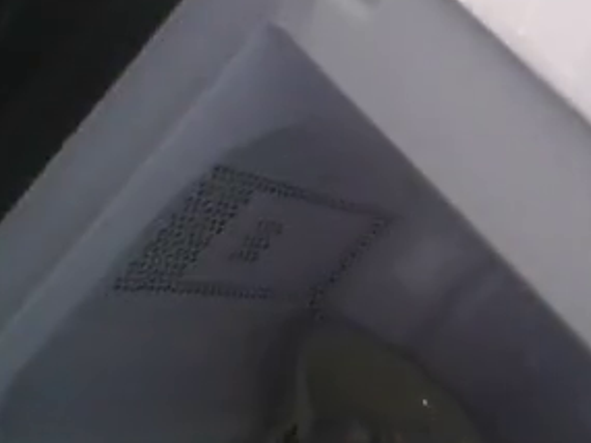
Find the distance between the surface at 332,309 and the surface at 227,247. Answer: About 0.119 m, straight-line.
From the camera, how far is the surface at 285,218? Answer: 0.342 m from the camera.
What's the depth to the surface at 119,224? Answer: The depth is 0.249 m.
Depth ordering question: the surface at 301,19 in front of the surface at 332,309 relative to the camera? Reply YES or NO. Answer: YES
Depth-wise, which is further back, the surface at 374,1 or the surface at 227,247? Answer: The surface at 227,247 is further away.
